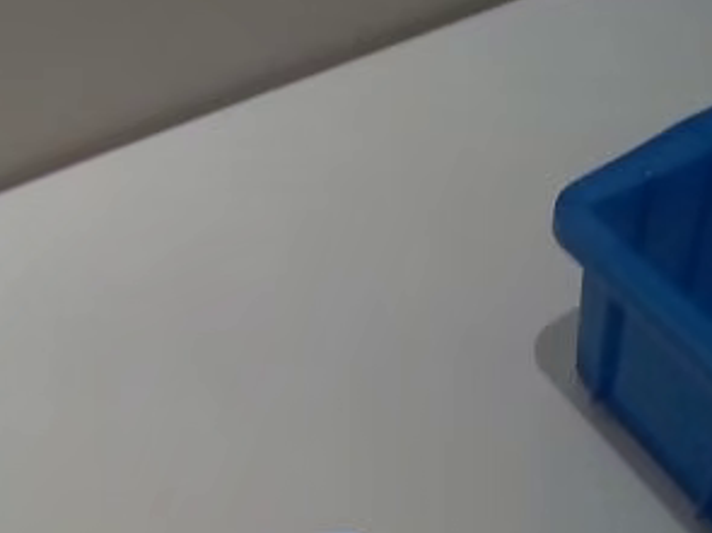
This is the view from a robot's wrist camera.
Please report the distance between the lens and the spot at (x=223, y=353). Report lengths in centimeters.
The spot at (x=223, y=353) sits about 31.0 cm away.
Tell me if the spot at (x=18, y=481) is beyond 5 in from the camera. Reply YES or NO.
YES.
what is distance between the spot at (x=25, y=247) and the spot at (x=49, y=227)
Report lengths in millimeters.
Just about 12 mm.
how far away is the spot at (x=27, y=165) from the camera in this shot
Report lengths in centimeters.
38.6 cm or so.
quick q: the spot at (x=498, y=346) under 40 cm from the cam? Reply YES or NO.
YES.
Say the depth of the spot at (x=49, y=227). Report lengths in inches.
I'd estimate 13.9 in.
